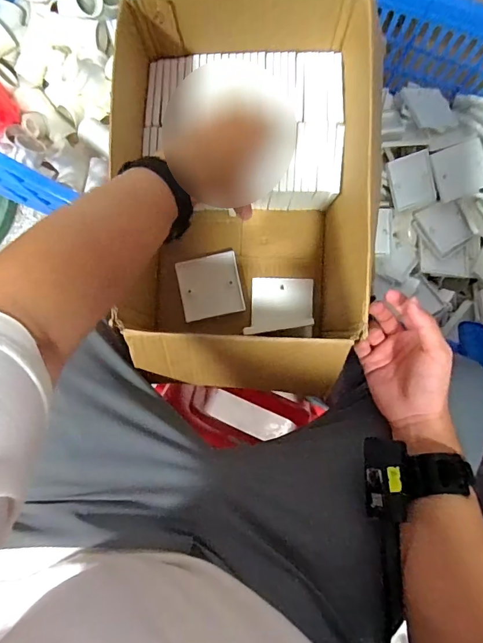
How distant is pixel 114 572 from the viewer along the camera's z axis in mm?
290

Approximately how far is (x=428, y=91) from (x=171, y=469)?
75.3 cm

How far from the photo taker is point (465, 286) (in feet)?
2.513

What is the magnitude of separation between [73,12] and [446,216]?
802 millimetres

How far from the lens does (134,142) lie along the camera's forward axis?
0.474m

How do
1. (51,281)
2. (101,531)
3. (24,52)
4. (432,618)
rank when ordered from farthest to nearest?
(24,52), (101,531), (432,618), (51,281)

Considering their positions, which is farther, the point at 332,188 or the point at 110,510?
the point at 332,188

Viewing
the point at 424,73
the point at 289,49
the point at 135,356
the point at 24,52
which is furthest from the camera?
the point at 24,52

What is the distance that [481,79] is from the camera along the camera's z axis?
0.694 metres

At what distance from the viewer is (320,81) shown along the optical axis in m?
0.502

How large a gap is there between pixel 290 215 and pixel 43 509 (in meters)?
0.458

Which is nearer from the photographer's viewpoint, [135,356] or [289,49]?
[135,356]

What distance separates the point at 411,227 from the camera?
2.469 ft

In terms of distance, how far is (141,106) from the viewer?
0.489 metres

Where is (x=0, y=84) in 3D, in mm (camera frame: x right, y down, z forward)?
(-455, -448, 763)

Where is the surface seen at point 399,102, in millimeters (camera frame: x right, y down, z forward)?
(274, -382, 735)

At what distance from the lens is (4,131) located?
2.574 feet

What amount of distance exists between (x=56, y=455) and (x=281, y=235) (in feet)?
1.294

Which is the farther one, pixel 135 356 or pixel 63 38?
pixel 63 38

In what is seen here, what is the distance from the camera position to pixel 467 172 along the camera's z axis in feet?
2.335

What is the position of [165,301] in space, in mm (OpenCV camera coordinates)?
(-107, -28, 572)

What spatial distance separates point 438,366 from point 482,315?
39.3 cm

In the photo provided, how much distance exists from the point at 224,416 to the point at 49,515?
642 mm
